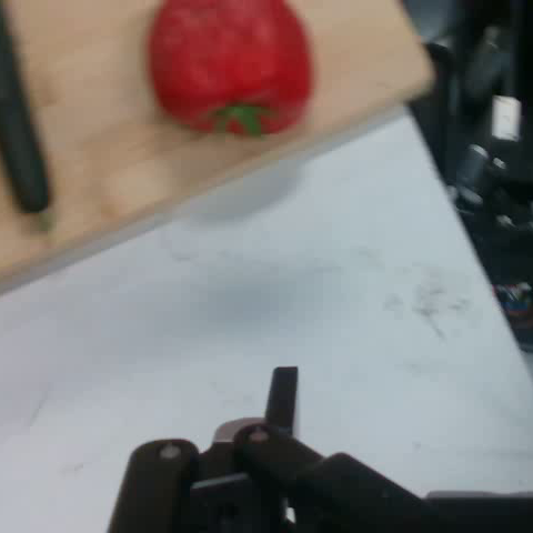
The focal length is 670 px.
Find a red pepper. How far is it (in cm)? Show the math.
Position in the image: (230, 62)
Opposite edges: (148, 68), (312, 68)
Apparent size = 312 - 148 = 164 px
Real size ≈ 8.1 cm
Distance from the camera = focal length × real size / apparent size = 670 × 8.1 / 164 = 33.1 cm
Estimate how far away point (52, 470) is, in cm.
33.7
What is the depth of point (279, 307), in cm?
35.5
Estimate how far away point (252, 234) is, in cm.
36.0
